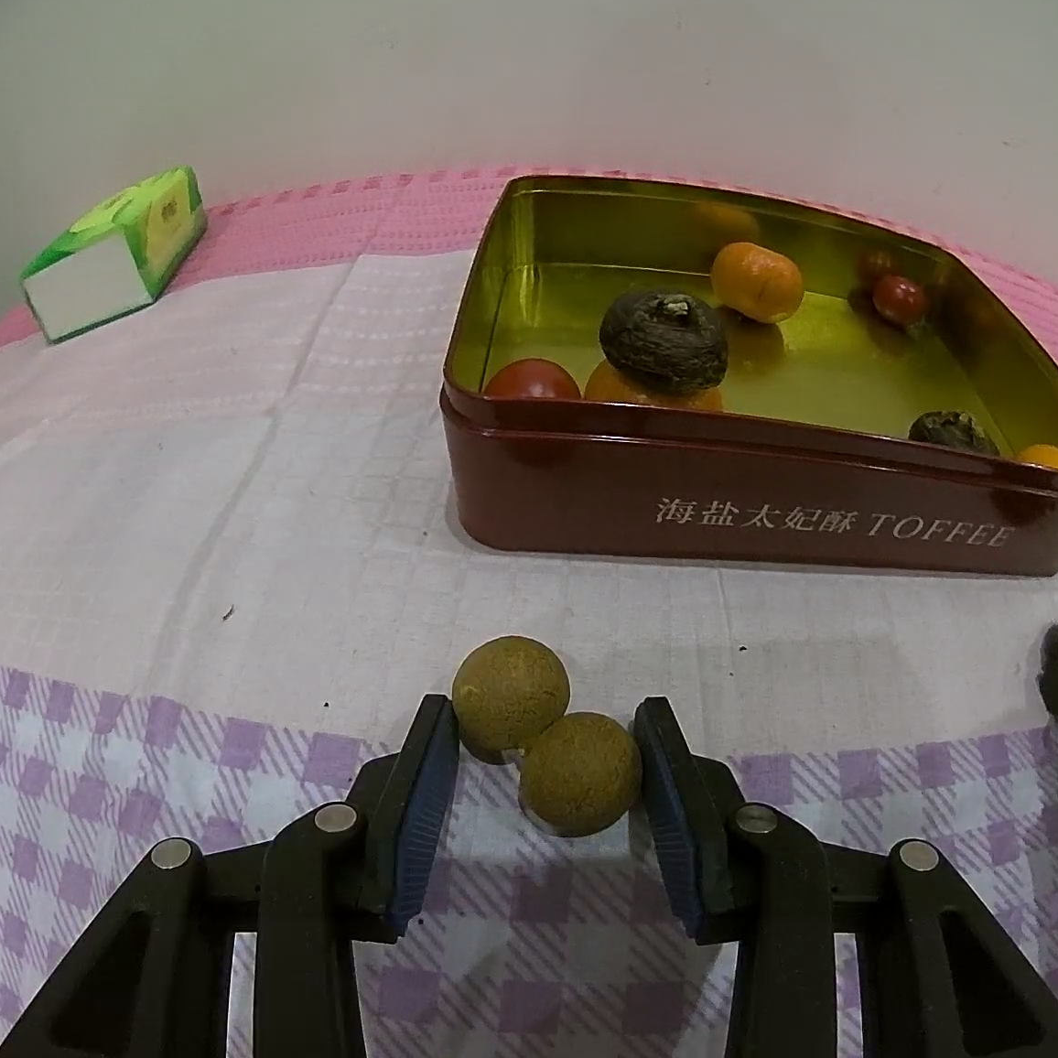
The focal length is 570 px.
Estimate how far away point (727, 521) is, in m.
0.139
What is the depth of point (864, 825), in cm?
11.1
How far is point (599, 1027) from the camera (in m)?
0.088
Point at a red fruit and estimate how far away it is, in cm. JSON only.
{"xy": [532, 376], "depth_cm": 15.5}
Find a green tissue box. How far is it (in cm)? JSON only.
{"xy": [110, 264], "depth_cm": 22.7}
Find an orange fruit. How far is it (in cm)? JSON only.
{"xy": [756, 281], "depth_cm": 20.2}
